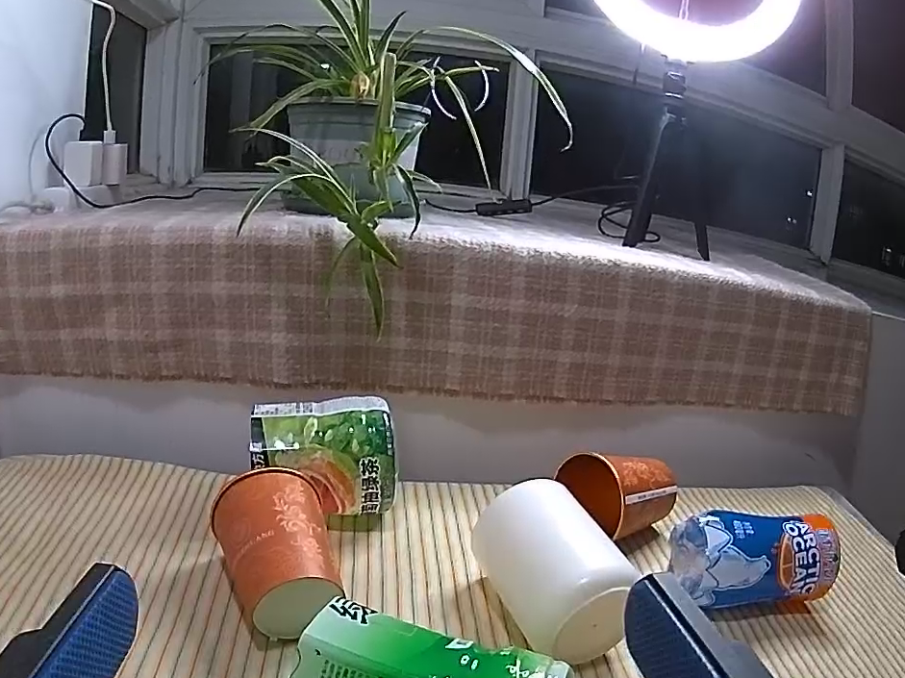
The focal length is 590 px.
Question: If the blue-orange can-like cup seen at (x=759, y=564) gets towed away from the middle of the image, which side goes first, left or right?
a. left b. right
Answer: b. right

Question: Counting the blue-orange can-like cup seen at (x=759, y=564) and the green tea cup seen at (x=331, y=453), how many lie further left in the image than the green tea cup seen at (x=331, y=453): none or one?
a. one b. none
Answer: b. none

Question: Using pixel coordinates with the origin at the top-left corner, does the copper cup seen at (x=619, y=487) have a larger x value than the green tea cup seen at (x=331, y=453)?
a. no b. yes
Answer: b. yes

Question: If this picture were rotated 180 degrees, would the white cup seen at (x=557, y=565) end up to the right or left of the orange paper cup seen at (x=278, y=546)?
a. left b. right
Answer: a. left

